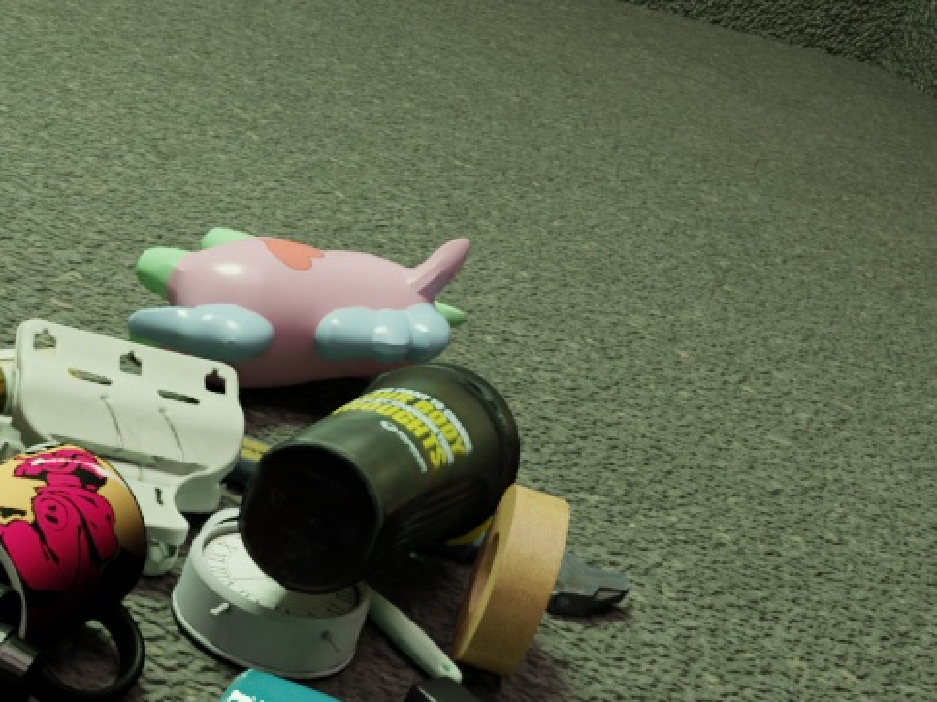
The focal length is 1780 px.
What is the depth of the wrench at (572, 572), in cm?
100.7
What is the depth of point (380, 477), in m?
0.84
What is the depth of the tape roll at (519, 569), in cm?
89.4
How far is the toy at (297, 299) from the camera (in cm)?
111.4
